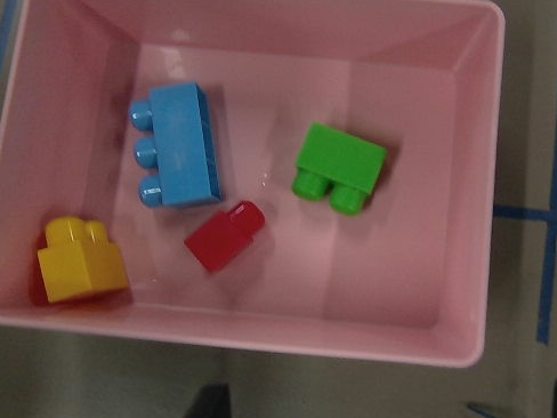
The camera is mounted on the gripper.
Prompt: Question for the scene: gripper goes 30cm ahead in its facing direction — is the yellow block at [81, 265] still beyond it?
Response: No.

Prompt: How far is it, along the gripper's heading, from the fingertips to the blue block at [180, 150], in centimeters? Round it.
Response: About 26cm, forward only.

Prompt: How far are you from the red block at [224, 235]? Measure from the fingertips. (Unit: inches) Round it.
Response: Distance is 11in.

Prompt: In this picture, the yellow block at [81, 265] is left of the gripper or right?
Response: Left, that's it.

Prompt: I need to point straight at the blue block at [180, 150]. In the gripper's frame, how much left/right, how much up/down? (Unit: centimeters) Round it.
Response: Go 14cm to the left and 7cm up.

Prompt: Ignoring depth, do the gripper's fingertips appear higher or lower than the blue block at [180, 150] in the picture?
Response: The gripper's fingertips are lower in the picture.

